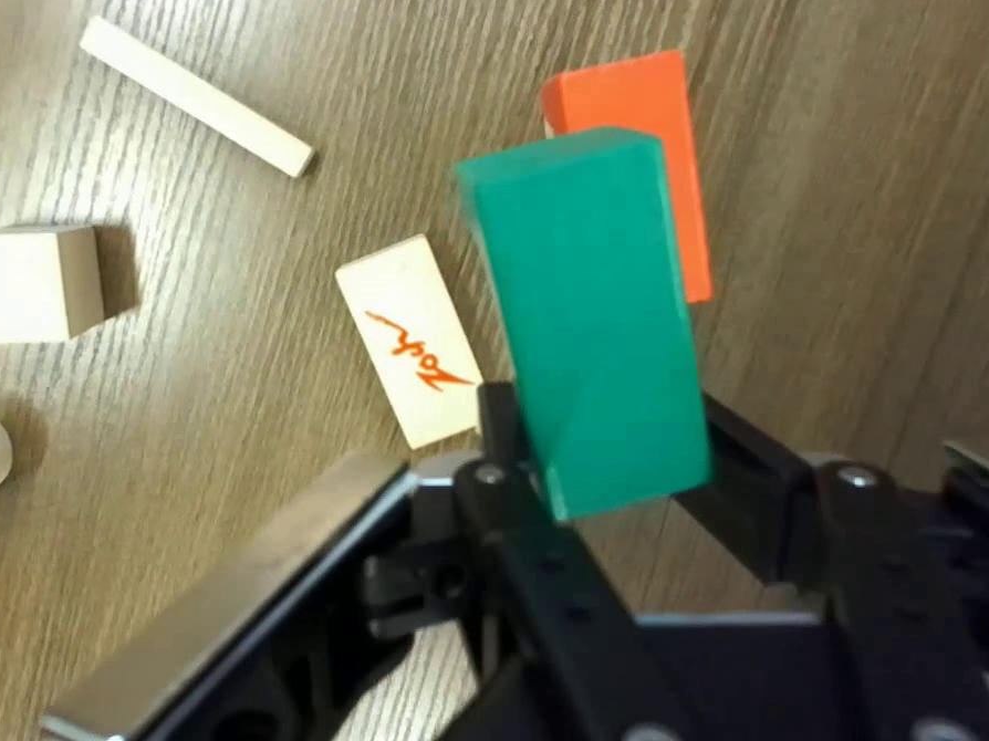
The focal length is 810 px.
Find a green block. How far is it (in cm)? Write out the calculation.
Pixel: (589, 310)
Endpoints: (508, 343), (684, 299)
Apparent size = √((684 − 508)² + (343 − 299)²) = 181 px
Actual size ≈ 3.0 cm
Distance = focal length × actual size ÷ apparent size = 810 × 3.0 ÷ 181 = 13.4 cm
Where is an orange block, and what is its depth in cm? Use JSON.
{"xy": [627, 94], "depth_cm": 18.9}
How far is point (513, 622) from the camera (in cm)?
9.3
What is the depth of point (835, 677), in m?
0.085
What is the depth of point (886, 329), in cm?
26.4
